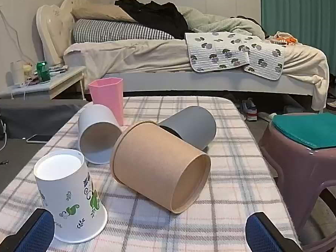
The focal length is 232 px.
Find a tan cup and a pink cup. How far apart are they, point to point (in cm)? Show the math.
Tan cup: at (162, 167), depth ≈ 22.5 cm
Pink cup: at (107, 97), depth ≈ 42.0 cm
Difference across the image ≈ 14.3 cm
Depth difference = 42.0 - 22.5 = 19.5 cm
Distance = √(difference across the image² + depth difference²) = √(14.3² + 19.5²) = 24.2 cm
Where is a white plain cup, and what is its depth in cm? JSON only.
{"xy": [97, 139], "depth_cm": 35.0}
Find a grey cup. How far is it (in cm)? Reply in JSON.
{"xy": [192, 128], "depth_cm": 31.0}
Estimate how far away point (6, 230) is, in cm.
22.8
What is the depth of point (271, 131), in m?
0.536
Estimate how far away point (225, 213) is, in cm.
24.5
